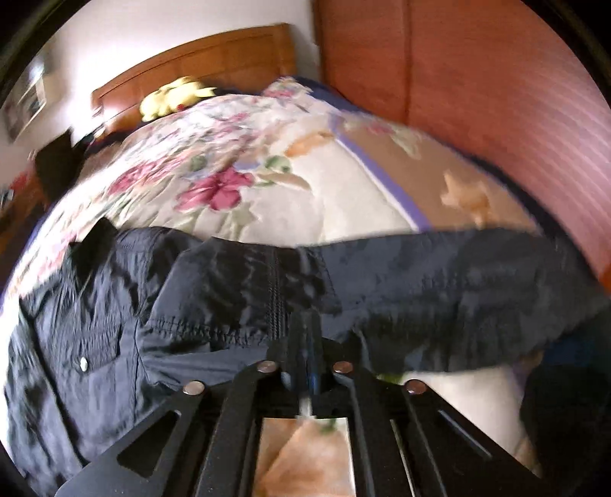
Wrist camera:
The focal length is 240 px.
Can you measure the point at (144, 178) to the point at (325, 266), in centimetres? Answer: Roughly 59.1 cm in a straight line.
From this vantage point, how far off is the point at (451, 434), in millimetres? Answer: That's 42 mm.
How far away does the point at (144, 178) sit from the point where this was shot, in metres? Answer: That's 0.509 m.
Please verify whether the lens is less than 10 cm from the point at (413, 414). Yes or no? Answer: Yes
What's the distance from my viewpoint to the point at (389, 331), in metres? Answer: Somewhere near 0.152 m.
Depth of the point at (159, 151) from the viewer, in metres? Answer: Its depth is about 0.684 m.
